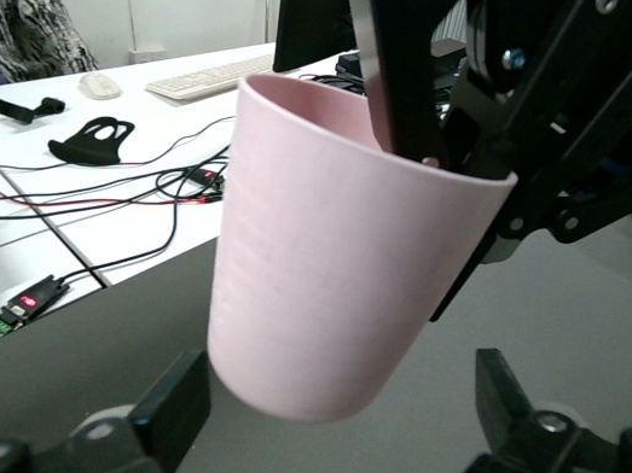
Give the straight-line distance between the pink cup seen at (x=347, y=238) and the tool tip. 7.3 centimetres
